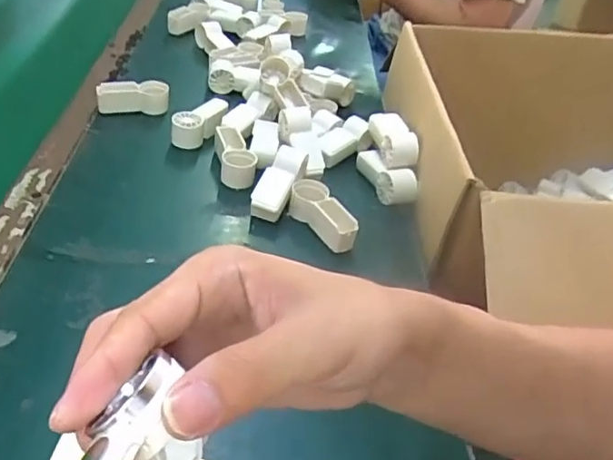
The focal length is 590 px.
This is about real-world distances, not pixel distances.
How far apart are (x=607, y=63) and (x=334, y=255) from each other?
640mm

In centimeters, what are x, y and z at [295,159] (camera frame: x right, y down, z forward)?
(-1.3, -7.8, 65.7)

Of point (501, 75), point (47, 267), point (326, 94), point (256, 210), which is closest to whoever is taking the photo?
point (47, 267)

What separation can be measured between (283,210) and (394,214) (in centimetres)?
12.5

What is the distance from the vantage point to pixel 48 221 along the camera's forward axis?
582 millimetres

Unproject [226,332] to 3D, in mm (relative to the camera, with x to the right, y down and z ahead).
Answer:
(-35, 44, 252)

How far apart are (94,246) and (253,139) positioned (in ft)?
0.822

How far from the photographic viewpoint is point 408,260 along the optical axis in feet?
2.080

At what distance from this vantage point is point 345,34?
116.4cm

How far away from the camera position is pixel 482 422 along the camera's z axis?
32.2 cm

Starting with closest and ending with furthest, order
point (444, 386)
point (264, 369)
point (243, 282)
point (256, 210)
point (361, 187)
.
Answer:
point (264, 369), point (243, 282), point (444, 386), point (256, 210), point (361, 187)

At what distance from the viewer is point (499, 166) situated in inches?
43.35

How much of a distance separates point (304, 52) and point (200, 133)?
14.00 inches

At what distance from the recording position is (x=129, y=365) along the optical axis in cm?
21.3

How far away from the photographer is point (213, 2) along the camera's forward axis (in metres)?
1.138

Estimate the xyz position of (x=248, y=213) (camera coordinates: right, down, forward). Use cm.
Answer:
(-6.5, -1.8, 64.7)

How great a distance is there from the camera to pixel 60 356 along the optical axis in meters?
0.460

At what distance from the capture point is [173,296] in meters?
0.223

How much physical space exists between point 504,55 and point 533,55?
5.0 centimetres

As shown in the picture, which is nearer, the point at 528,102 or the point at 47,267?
the point at 47,267

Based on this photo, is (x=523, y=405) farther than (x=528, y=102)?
No

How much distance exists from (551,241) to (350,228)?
179 millimetres

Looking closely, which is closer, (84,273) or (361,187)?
(84,273)
